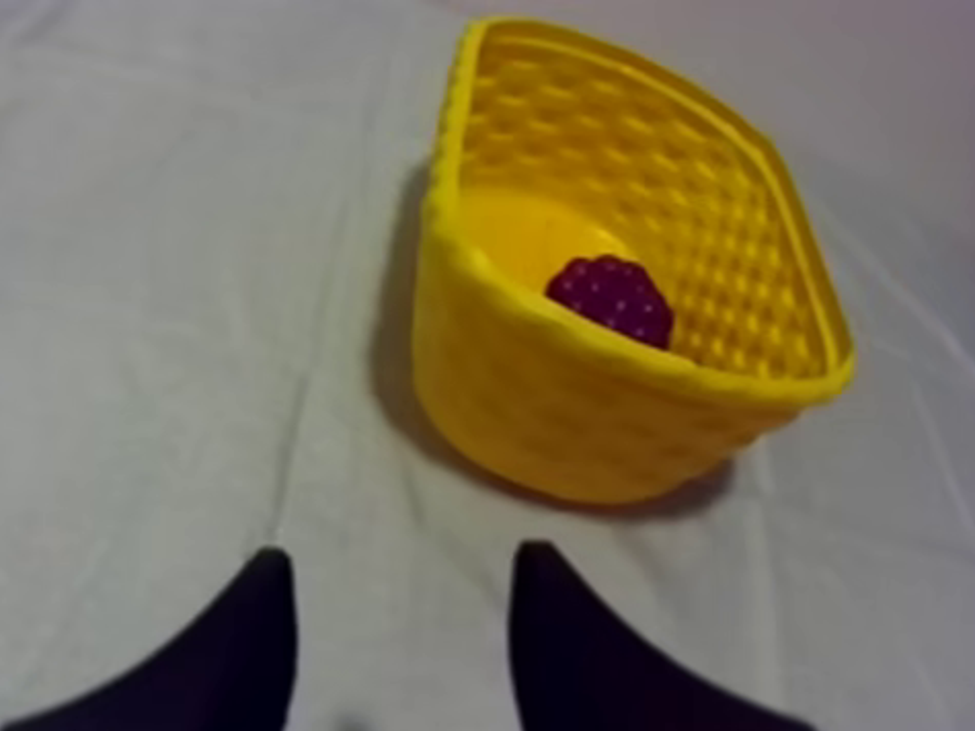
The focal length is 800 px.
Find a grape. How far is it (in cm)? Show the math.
Location: (614, 298)
Edge pixels: (563, 270), (672, 317)
Span in the image = √((672 - 563)² + (317 - 270)²) = 119 px
Real span ≈ 5.6 cm
Distance = focal length · real span / span in the image = 800 · 5.6 / 119 = 37.6 cm
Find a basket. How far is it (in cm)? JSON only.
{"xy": [544, 411], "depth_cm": 28.2}
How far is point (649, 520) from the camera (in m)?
0.34
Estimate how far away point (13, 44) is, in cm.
40.8
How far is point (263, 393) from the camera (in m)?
0.32
